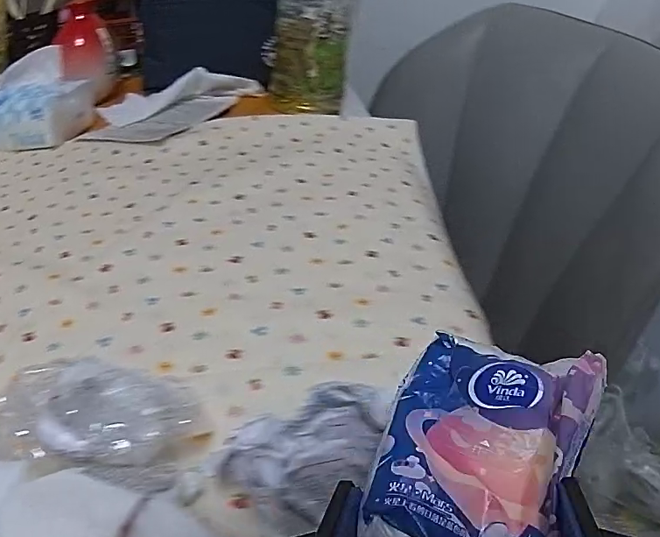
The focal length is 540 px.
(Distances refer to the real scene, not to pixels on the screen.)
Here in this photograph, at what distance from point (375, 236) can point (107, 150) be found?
0.30 meters

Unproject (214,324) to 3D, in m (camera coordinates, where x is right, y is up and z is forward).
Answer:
(-0.065, -0.029, 0.295)

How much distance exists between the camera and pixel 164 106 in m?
0.59

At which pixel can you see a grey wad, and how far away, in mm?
[298, 463], 163 mm

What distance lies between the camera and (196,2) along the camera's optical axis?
58.6 cm

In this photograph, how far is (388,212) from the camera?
0.41 metres

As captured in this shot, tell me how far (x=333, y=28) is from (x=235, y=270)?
0.34 metres

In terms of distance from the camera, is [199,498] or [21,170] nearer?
[199,498]

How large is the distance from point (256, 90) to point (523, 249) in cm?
39.1

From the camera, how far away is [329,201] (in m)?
0.42

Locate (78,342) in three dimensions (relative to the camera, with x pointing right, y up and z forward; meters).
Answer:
(-0.144, -0.035, 0.280)

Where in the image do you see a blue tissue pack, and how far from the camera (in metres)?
(481, 472), 0.112 metres

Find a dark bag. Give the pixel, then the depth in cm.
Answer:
[219,17], 59.6 cm

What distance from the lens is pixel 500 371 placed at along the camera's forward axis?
13.3 cm

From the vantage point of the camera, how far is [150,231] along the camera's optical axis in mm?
374

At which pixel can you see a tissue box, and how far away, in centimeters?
(26, 113), 48.6 centimeters

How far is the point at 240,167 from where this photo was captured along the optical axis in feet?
1.51

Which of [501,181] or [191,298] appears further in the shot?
[501,181]

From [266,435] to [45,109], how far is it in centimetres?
47.2

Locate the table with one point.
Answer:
[149,253]

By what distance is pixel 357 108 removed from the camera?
645 mm

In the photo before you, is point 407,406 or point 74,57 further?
point 74,57

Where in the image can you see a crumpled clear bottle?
(96, 420)
